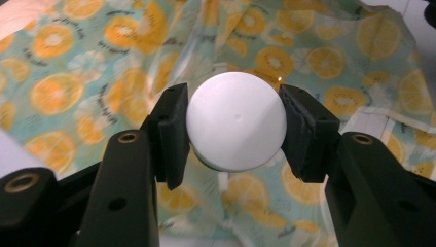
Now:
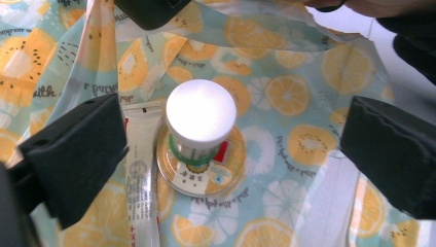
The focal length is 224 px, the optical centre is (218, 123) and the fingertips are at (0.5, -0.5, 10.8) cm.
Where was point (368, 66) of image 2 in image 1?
[397, 34]
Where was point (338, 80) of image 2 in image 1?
[370, 48]
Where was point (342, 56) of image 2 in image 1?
[374, 26]
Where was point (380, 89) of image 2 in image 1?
[407, 53]
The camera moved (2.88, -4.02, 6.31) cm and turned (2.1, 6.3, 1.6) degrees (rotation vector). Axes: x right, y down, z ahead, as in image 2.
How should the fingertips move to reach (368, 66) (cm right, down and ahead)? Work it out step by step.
Same point in image 1: (397, 34)
Lens distortion: small
Corrected for the turn = (397, 34) rotated by (-2.1, -6.3, -1.6) degrees = (356, 45)
Shift in y = 45 - 66 = -21 px
Pixels from centre = 45 - 123 = -78 px
Depth = (focal length * move down - pixels from centre * move ahead) / shift = (224 * (-4.02) - (-78) * 6.31) / (-21) = (-900.48 - (-492.18)) / (-21) = -408.3 / (-21) = 19.4 cm
Right of the camera: about 13.2 cm
Down from the camera: about -5.0 cm
From the fingertips = (right, down, depth) - fingertips = (13.2, -5.0, 19.4) - (0.5, -0.5, 10.8) = (12.7, -4.5, 8.6) cm
Between the fingers? no
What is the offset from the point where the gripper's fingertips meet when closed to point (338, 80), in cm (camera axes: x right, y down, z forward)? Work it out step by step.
Same point in image 1: (370, 48)
Lens distortion: small
Corrected for the turn = (370, 48) rotated by (-2.1, -6.3, -1.6) degrees = (333, 58)
Shift in y = 58 - 80 = -22 px
Pixels from centre = 58 - 123 = -65 px
Depth = (focal length * move down - pixels from centre * move ahead) / shift = (224 * (-4.02) - (-65) * 6.31) / (-22) = (-900.48 - (-410.15)) / (-22) = -490.33 / (-22) = 22.3 cm
Right of the camera: about 12.1 cm
Down from the camera: about -4.3 cm
From the fingertips = (right, down, depth) - fingertips = (12.1, -4.3, 22.3) - (0.5, -0.5, 10.8) = (11.6, -3.8, 11.5) cm
Between the fingers? no
